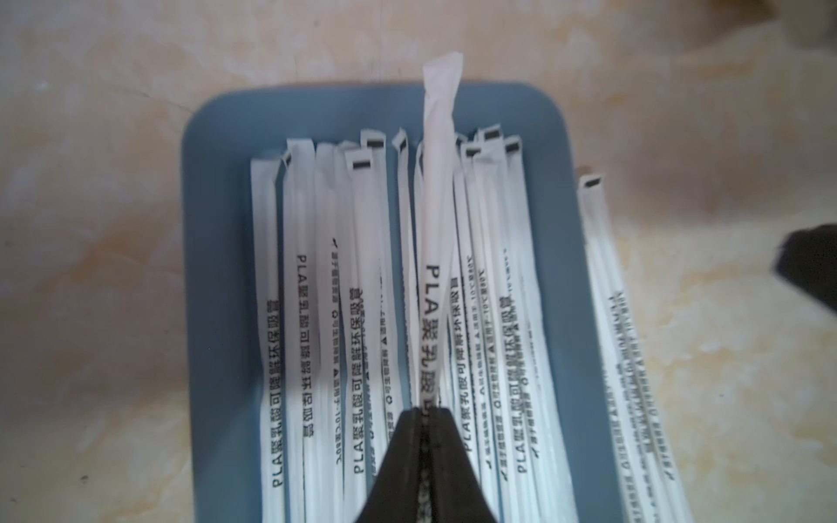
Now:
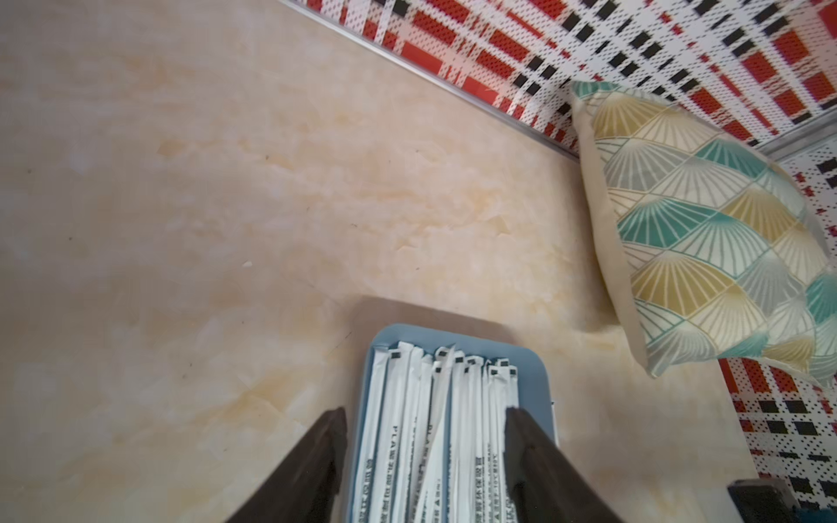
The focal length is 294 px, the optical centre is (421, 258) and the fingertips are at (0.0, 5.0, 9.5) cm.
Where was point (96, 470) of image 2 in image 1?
out of view
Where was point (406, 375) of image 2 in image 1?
[312, 185]
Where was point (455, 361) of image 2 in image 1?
[395, 150]
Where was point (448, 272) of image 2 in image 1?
[377, 14]
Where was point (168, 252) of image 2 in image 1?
out of view
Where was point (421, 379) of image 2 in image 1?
[336, 185]
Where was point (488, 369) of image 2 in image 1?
[461, 150]
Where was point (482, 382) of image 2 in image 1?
[452, 173]
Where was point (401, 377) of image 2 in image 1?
[301, 189]
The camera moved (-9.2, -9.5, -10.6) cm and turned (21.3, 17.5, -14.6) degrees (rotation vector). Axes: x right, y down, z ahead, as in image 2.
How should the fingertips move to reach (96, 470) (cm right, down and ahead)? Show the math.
In image 1: out of view, so can't triangulate
Estimated depth ≈ 16.1 cm
Right of the camera ≈ -17.9 cm
Down from the camera ≈ 10.9 cm
Offset = (right, down, depth) - fingertips = (-17.9, 10.9, 16.1) - (0.0, 5.0, 9.5) = (-17.9, 5.9, 6.6) cm
Between the fingers? no
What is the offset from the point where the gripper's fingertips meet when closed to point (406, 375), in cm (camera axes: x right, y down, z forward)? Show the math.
In image 1: (312, 185)
Lens distortion: small
Without the rotation = (312, 185) rotated by (-21.3, -17.5, 14.6) degrees = (213, 252)
Shift in x = 213 - 406 = -193 px
Pixels from centre = 213 - 421 = -208 px
Depth = (focal length · move right - pixels from centre · move ahead) / shift = (294 · (-9.2) - (-208) · (-10.6)) / (-193) = (-2704.8 - 2204.8) / (-193) = -4909.6 / (-193) = 25.4 cm
Right of the camera ≈ -1.2 cm
Down from the camera ≈ 9.5 cm
Offset = (right, down, depth) - fingertips = (-1.2, 9.5, 25.4) - (0.0, 5.0, 9.5) = (-1.2, 4.5, 15.9) cm
Between the fingers? no
